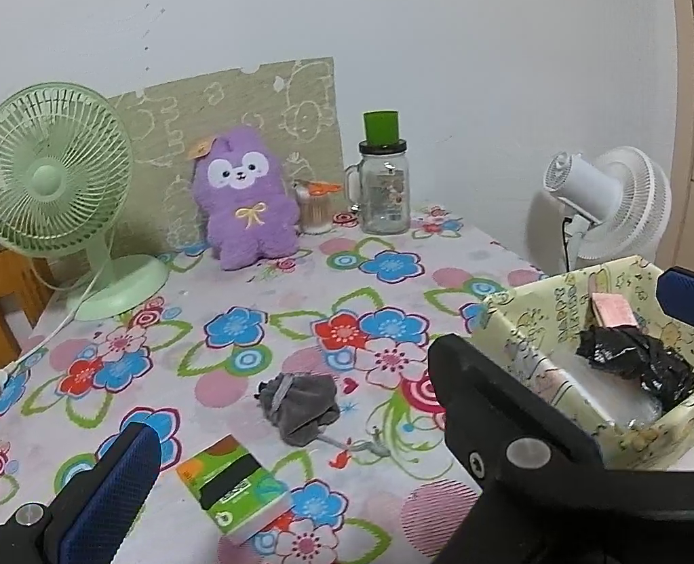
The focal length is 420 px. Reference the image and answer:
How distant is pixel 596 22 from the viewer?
731 millimetres

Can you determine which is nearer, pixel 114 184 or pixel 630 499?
pixel 630 499

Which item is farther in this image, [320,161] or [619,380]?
[320,161]

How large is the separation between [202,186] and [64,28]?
374 millimetres

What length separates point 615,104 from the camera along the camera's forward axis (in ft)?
2.780

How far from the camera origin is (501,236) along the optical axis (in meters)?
0.910

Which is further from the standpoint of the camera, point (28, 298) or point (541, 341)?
point (28, 298)

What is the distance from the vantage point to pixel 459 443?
7.5 centimetres

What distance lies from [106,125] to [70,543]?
0.467 m

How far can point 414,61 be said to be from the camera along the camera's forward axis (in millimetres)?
677

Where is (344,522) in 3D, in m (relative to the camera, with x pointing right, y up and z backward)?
(-0.001, -0.158, -0.243)

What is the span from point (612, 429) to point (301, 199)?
555 mm

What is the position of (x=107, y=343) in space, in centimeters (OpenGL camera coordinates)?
(-29.2, -7.2, -44.7)

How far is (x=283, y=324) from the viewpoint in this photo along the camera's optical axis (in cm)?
45.3

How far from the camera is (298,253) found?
2.009ft

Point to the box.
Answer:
[673,431]

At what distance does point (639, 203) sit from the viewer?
2.149 ft

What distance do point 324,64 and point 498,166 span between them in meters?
0.421
